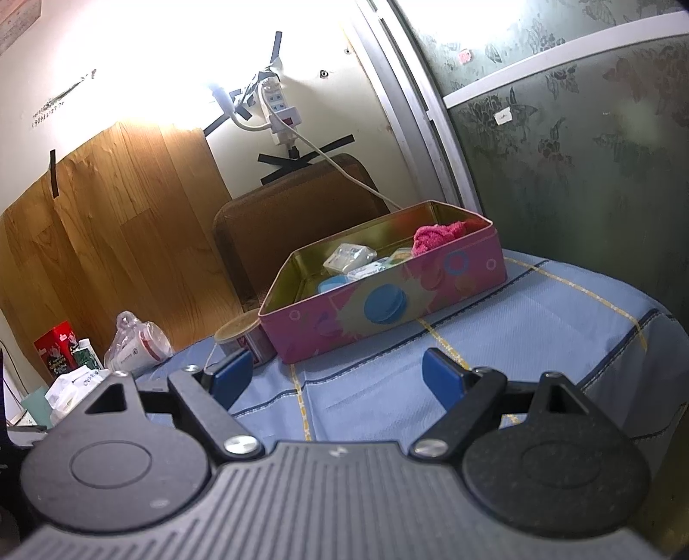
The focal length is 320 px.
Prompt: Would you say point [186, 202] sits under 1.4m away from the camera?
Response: Yes.

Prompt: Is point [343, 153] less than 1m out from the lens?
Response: Yes.

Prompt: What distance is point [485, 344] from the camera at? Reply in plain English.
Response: Point [485, 344] sits about 0.260m away.

